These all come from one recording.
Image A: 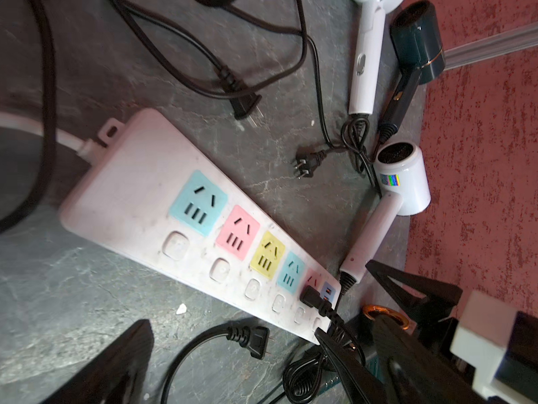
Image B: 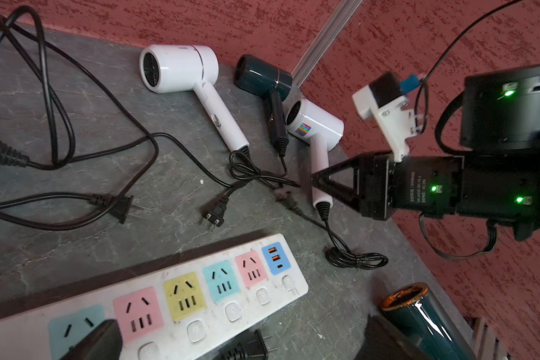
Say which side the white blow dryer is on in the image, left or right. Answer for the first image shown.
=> right
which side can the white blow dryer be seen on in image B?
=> left
